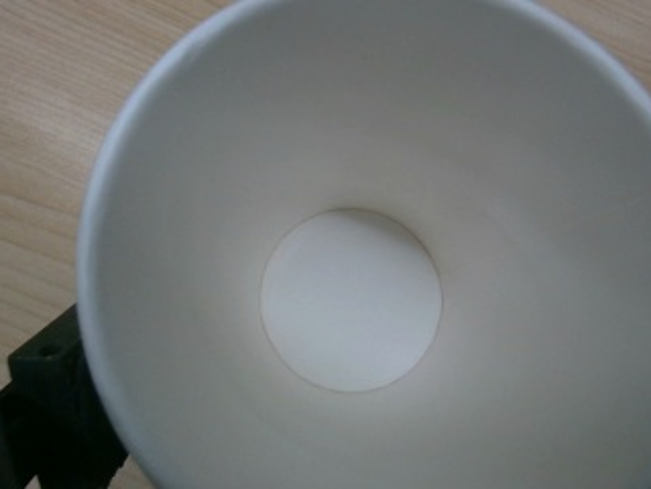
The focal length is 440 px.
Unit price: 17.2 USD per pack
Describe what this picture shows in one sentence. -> The picture looks down into an empty white paper cup above a light wood-grain surface, with a dark part visible at the lower left.
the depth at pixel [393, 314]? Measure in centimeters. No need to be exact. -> 14
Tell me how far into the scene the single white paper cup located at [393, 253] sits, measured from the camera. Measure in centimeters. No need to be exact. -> 14
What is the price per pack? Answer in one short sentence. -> The price is 17.2 USD per pack.
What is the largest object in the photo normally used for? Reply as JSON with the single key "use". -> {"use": "holding drinks"}
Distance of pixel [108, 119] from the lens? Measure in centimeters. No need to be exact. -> 16
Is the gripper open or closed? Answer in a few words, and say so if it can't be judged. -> Can't tell from this view
